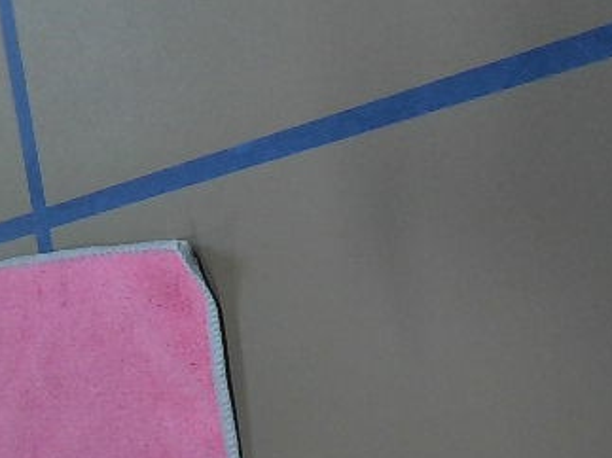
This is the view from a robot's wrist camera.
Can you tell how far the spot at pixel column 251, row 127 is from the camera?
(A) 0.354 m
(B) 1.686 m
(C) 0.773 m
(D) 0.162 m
A
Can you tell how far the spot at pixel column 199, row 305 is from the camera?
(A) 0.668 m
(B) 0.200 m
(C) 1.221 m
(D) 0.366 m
D
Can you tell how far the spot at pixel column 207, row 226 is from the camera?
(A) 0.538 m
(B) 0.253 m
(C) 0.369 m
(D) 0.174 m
C
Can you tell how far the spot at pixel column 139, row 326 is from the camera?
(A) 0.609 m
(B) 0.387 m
B
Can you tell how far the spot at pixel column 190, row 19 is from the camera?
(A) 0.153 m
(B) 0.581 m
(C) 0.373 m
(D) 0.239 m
C
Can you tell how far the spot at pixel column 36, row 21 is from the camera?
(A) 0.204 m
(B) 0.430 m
B
